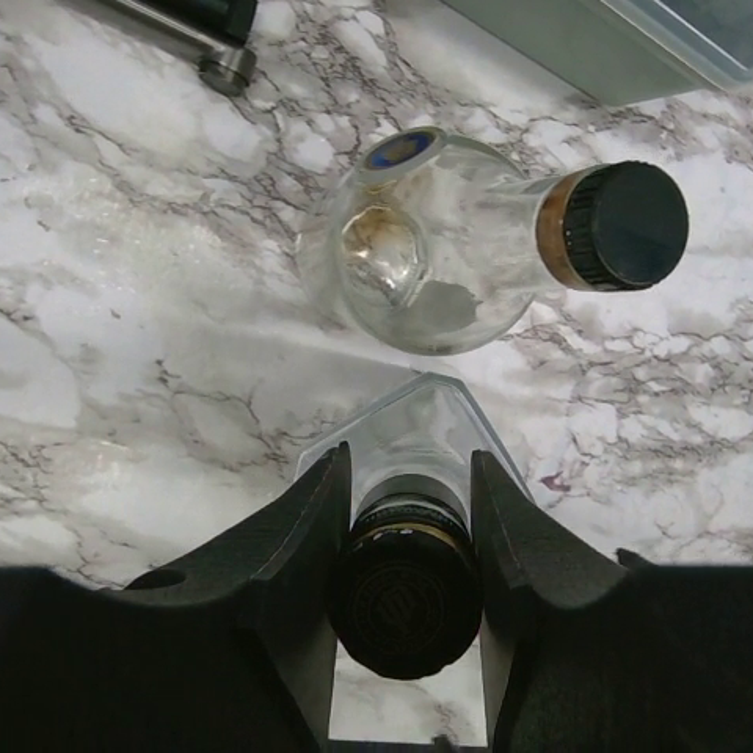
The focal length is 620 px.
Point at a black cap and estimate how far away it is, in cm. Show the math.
Position in the image: (625, 215)
Endpoints: (622, 162), (629, 289)
Apparent size = sqrt((629 - 622)^2 + (289 - 162)^2) = 127 px
Actual size: about 2.7 cm
Depth = focal length * actual size / apparent size = 620 * 2.7 / 127 = 13.2 cm
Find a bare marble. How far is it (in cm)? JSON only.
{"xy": [140, 369], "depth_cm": 33.5}
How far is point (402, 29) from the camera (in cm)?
35.4
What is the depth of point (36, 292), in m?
0.31
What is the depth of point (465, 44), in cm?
36.8
